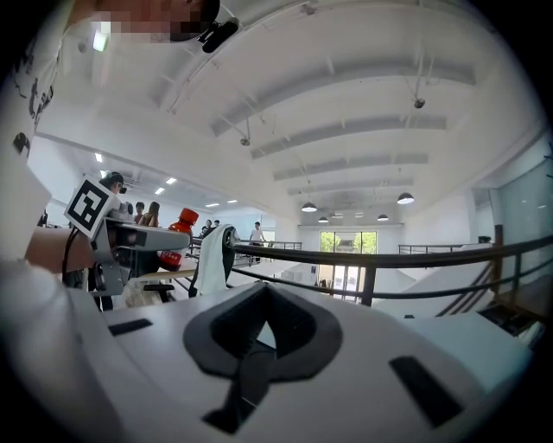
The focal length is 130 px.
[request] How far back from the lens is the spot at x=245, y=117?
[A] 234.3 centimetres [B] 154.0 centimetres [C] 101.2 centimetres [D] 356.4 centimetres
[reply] A
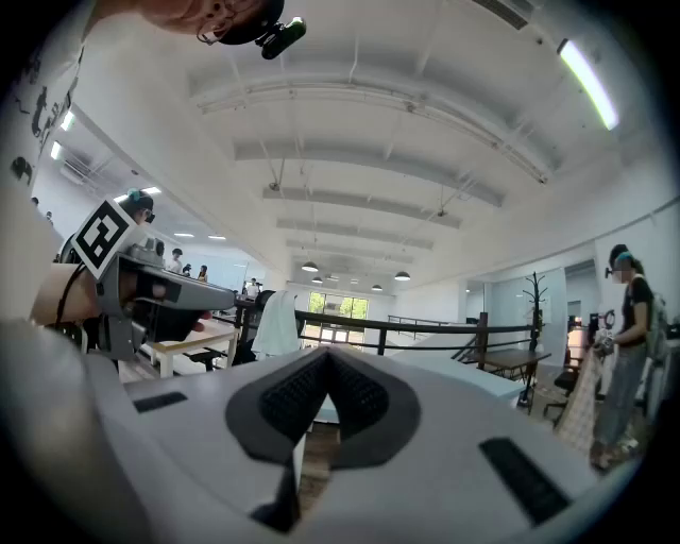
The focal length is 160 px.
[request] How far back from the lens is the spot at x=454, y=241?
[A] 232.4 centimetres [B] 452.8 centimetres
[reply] B
